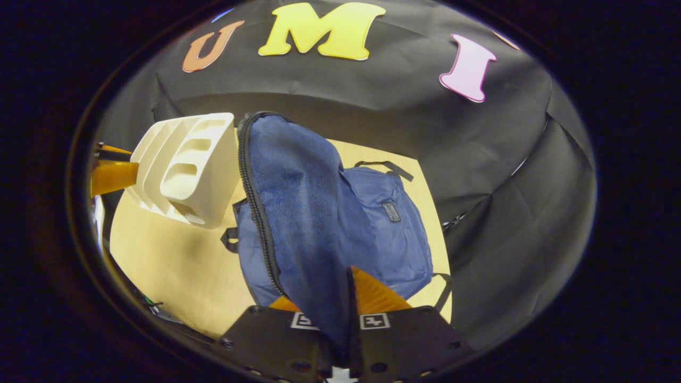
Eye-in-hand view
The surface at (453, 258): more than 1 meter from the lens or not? no
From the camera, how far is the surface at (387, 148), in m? 0.622 meters
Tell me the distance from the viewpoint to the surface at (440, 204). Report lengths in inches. 29.0 inches
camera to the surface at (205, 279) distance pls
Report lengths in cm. 25.6 centimeters
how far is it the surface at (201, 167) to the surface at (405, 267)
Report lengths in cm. 44.5 centimeters
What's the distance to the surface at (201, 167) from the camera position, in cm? 24.0 centimeters
